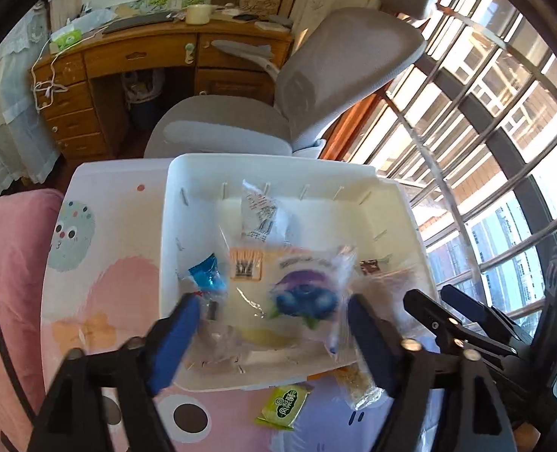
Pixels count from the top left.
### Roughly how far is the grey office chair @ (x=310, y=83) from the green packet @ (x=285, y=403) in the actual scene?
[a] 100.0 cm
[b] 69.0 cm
[b]

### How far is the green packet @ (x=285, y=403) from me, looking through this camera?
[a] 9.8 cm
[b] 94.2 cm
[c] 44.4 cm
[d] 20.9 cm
[d]

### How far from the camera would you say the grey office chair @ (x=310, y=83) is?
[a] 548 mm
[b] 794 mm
[a]

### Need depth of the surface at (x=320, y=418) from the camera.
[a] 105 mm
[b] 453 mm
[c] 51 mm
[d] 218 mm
[d]

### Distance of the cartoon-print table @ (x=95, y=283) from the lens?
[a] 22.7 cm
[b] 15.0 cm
[a]

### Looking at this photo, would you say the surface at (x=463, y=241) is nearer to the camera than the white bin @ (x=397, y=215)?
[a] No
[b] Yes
[a]

